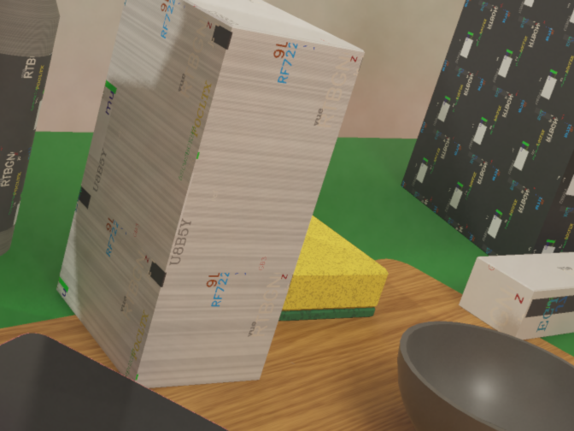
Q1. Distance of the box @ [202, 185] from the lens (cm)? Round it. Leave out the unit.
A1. 40

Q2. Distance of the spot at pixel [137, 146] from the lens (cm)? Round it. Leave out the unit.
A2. 43

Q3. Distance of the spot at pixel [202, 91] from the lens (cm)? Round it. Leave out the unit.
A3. 39

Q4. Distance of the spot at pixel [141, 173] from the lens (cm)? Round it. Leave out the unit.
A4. 42

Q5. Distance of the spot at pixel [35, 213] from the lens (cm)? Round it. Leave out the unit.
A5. 58

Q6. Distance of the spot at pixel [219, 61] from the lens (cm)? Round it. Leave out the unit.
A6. 38

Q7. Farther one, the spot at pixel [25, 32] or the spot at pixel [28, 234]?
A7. spot at pixel [28, 234]

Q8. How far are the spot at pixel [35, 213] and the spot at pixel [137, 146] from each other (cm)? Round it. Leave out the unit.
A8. 17

